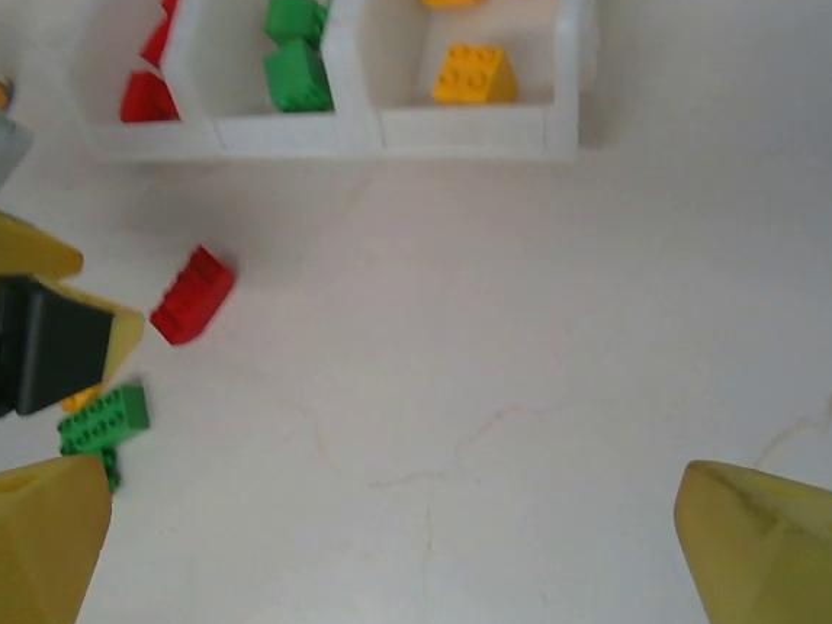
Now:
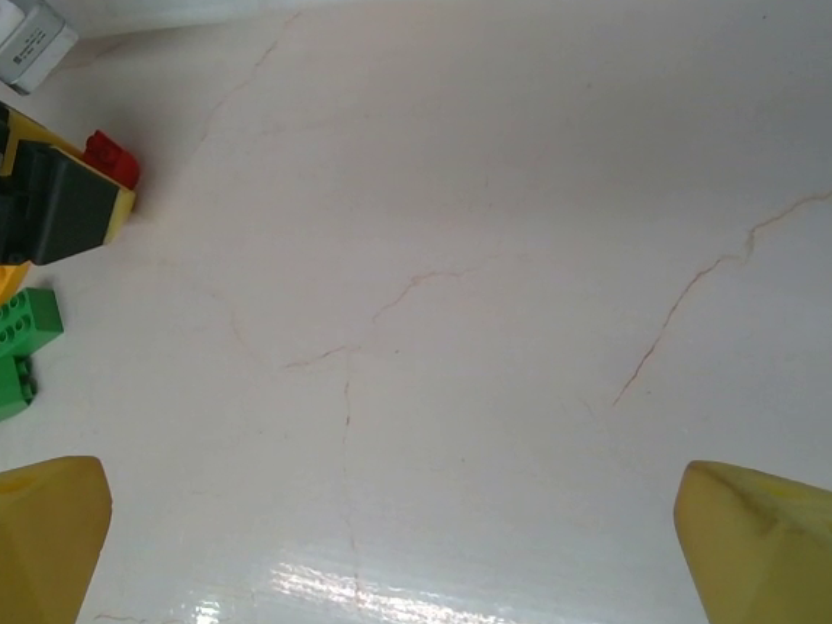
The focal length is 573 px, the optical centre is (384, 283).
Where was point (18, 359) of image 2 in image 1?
[105, 451]
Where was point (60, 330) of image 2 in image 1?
[147, 427]
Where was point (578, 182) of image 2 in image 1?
[658, 335]
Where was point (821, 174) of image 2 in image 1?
out of view
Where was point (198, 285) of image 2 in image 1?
[286, 397]
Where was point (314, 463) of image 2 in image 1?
[393, 585]
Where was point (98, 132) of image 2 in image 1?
[200, 247]
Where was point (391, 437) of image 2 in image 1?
[471, 566]
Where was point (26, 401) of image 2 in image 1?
[111, 493]
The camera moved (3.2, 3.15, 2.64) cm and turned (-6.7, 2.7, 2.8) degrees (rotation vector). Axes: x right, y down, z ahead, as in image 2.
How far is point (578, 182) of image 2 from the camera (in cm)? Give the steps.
Same point in image 1: (658, 335)
Lens distortion: small
Without the rotation = (658, 335) rotated by (6.7, -2.7, -2.8) degrees = (625, 255)
Disparity in y = 255 − 182 = 73 px
Pixels from centre = 255 − 283 = -28 px
Depth = (focal length × move down − pixels from centre × move ahead) ÷ disparity = (573 × 3.15 − (-28) × 2.64) ÷ 73 = (1804.95 − (-73.92)) ÷ 73 = 1878.87 ÷ 73 = 25.7 cm
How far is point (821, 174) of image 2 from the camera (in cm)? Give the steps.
Same point in image 1: out of view, so can't triangulate
Estimated depth ≈ 21.5 cm
